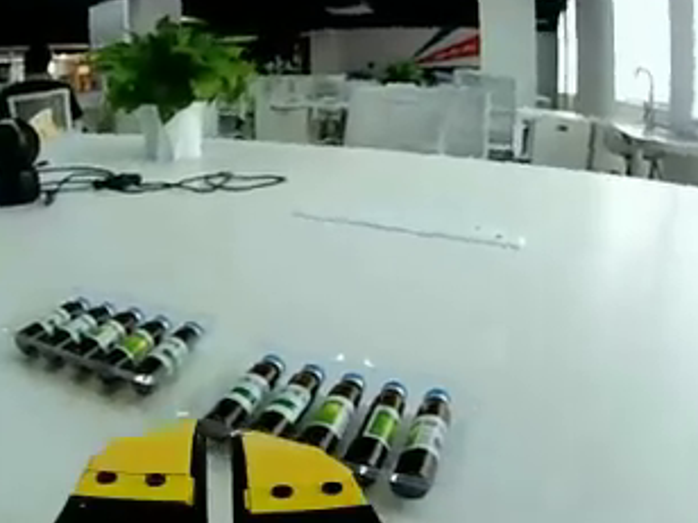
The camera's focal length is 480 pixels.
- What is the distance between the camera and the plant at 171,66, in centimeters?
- Looks like 88.3 centimeters.
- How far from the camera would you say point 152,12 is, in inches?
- Somewhere near 207.3 inches.
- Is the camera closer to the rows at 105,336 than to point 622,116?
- yes
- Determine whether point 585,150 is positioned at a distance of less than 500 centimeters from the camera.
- yes
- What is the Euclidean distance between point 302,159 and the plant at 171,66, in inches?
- That's roughly 14.1 inches.
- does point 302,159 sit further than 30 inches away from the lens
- yes
